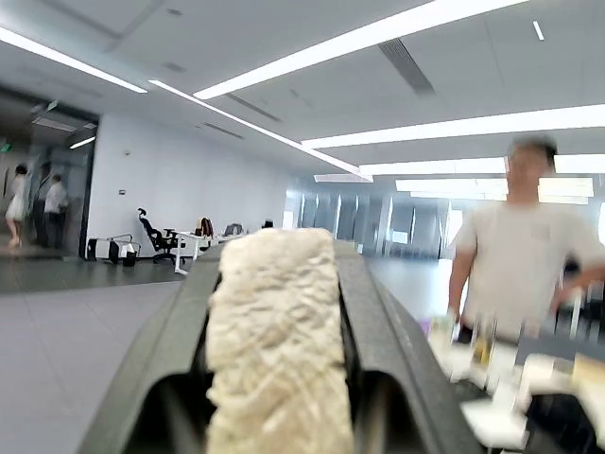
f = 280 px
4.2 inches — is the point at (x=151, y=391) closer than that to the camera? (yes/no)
yes
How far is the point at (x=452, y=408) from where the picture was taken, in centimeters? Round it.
around 5 centimeters
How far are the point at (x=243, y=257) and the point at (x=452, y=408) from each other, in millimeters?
around 51 millimeters
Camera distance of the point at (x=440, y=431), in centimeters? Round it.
around 5 centimeters
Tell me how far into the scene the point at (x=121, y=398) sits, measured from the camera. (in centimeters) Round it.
around 5 centimeters
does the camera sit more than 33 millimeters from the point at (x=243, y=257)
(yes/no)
yes
